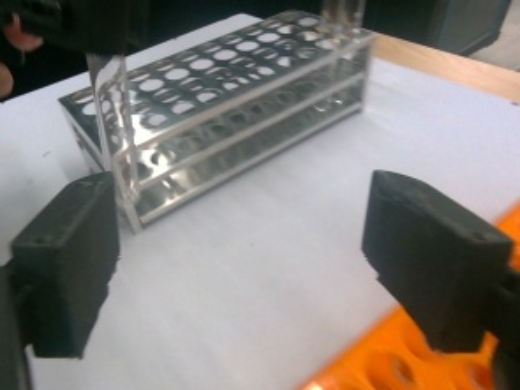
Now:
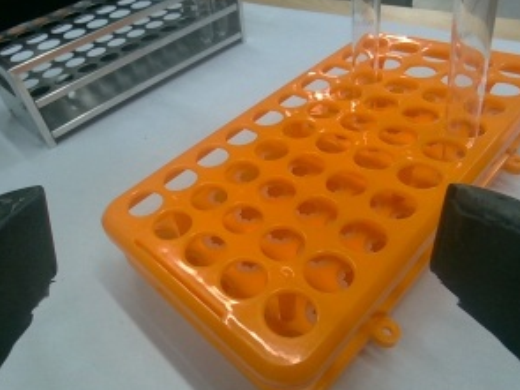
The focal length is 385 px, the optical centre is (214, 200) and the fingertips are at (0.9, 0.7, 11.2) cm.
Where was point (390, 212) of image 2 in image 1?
out of view
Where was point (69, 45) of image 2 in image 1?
[176, 127]
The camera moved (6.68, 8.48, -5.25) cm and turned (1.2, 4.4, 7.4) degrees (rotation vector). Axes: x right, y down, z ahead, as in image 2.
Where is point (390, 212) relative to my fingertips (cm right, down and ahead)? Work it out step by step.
Same point in image 1: out of view, so can't triangulate
Estimated depth ≈ 16.6 cm
Right of the camera = (x − centre x) × depth / focal length = (390 − 214) × 16.6 / 385 = 7.6 cm
Down from the camera = (y − centre y) × depth / focal length = (212 − 200) × 16.6 / 385 = 0.5 cm
From the fingertips = (right, down, depth) − fingertips = (7.6, 0.5, 16.6) − (0.9, 0.7, 11.2) = (6.7, -0.2, 5.4) cm
Would the fingertips close on that exact spot? no
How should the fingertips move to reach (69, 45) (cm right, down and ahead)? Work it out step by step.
Same point in image 1: (176, 127)
Lens distortion: small
Corrected for the turn = (176, 127) rotated by (-1.2, -4.4, -7.4) degrees = (137, 142)
Shift in y = 142 − 45 = 97 px
Pixels from centre = 142 − 200 = -58 px
Depth = (focal length × move down − pixels from centre × move ahead) / shift = (385 × 8.48 − (-58) × (-5.25)) / 97 = (3264.8 − 304.5) / 97 = 2960.3 / 97 = 30.5 cm
Right of the camera ≈ -11.6 cm
Down from the camera ≈ -12.5 cm
From the fingertips = (right, down, depth) − fingertips = (-11.6, -12.5, 30.5) − (0.9, 0.7, 11.2) = (-12.5, -13.2, 19.3) cm
Would the fingertips close on that exact spot? no
